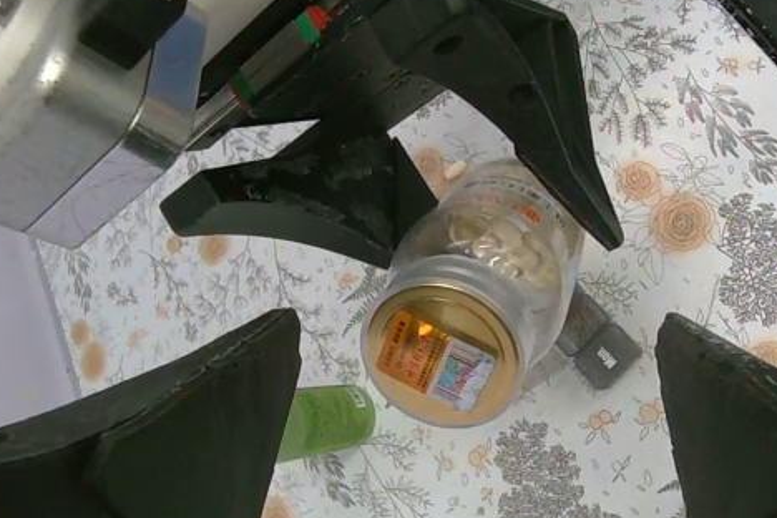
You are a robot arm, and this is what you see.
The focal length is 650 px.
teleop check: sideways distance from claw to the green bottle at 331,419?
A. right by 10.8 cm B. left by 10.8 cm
B. left by 10.8 cm

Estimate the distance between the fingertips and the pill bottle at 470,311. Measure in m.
0.008 m

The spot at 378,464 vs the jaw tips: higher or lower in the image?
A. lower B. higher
A. lower

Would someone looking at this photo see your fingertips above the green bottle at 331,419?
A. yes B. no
A. yes

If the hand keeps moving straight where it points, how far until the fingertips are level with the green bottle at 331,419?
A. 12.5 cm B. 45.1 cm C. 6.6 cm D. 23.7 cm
A. 12.5 cm

